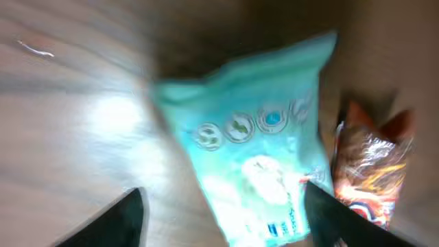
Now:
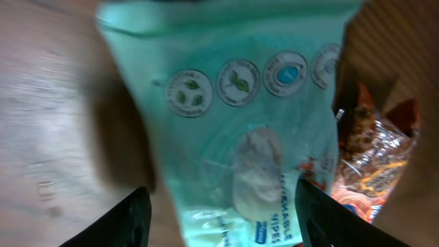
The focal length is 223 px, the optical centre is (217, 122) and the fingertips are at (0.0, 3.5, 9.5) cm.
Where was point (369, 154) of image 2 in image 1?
[365, 161]
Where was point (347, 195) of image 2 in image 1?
[356, 194]
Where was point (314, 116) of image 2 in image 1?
[300, 143]
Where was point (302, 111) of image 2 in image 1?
[289, 141]
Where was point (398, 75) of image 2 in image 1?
[398, 89]
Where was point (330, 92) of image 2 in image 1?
[309, 123]
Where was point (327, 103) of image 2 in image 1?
[309, 132]
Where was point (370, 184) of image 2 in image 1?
[375, 185]
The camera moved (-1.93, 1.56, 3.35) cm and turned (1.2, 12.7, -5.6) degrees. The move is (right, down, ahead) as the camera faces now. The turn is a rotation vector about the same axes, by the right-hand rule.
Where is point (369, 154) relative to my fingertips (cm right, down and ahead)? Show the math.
Match in image 1: (365, 161)
Lens distortion: small
Without the rotation = (365, 161) rotated by (-1.2, -12.7, 5.6) degrees = (298, 172)
Parallax in x = 298 - 369 = -71 px
Pixels from centre = 298 - 217 = 81 px
Depth = (focal length × move right - pixels from centre × move ahead) / parallax = (223 × (-1.93) - 81 × 3.35) / (-71) = (-430.39 - 271.35) / (-71) = -701.74 / (-71) = 9.9 cm
Right of the camera = (x - centre x) × depth / focal length = (369 - 217) × 9.9 / 223 = 6.7 cm
Down from the camera = (y - centre y) × depth / focal length = (154 - 122) × 9.9 / 223 = 1.4 cm
From the fingertips = (right, down, depth) - fingertips = (6.7, 1.4, 9.9) - (0.0, 3.5, 9.5) = (6.7, -2.1, 0.4) cm
Between the fingers? no
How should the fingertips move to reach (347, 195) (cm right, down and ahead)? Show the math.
Match in image 1: (356, 194)
Lens distortion: small
Without the rotation = (356, 194) rotated by (-1.2, -12.7, 5.6) degrees = (289, 202)
Parallax in x = 289 - 347 = -58 px
Pixels from centre = 289 - 217 = 72 px
Depth = (focal length × move right - pixels from centre × move ahead) / parallax = (223 × (-1.93) - 72 × 3.35) / (-58) = (-430.39 - 241.2) / (-58) = -671.59 / (-58) = 11.6 cm
Right of the camera = (x - centre x) × depth / focal length = (347 - 217) × 11.6 / 223 = 6.8 cm
Down from the camera = (y - centre y) × depth / focal length = (195 - 122) × 11.6 / 223 = 3.8 cm
From the fingertips = (right, down, depth) - fingertips = (6.8, 3.8, 11.6) - (0.0, 3.5, 9.5) = (6.8, 0.3, 2.1) cm
Between the fingers? no
